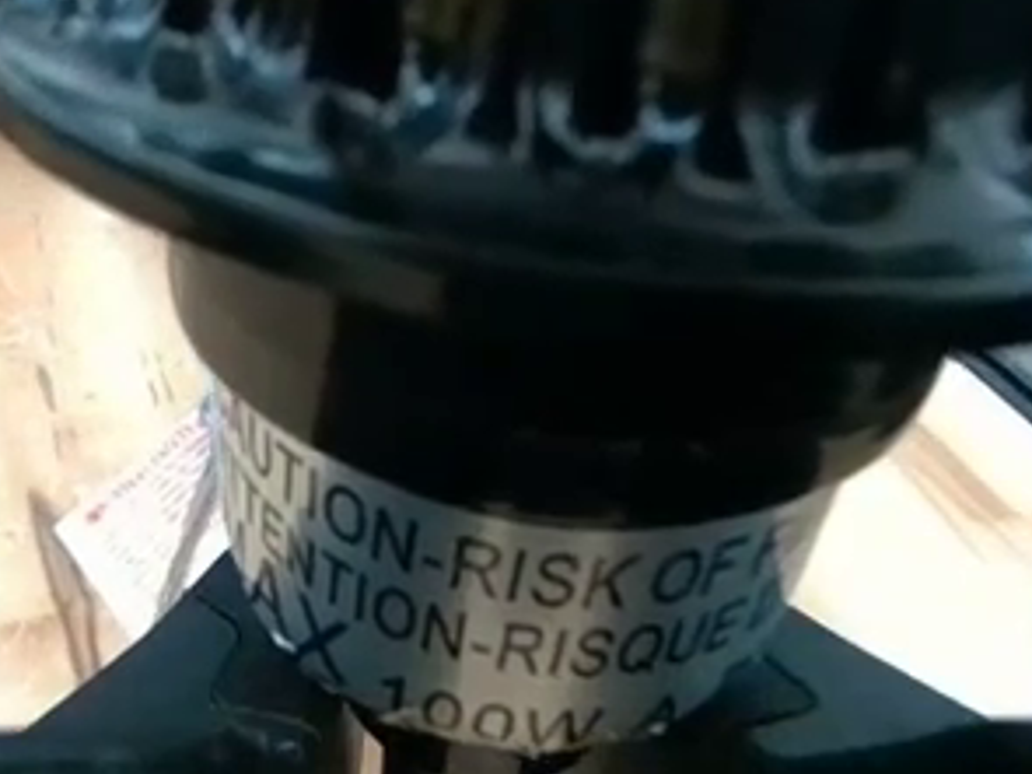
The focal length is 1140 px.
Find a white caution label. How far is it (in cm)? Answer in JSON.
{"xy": [526, 635], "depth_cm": 5.7}
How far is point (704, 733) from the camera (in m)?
0.062
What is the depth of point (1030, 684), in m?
0.252
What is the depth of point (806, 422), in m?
0.049
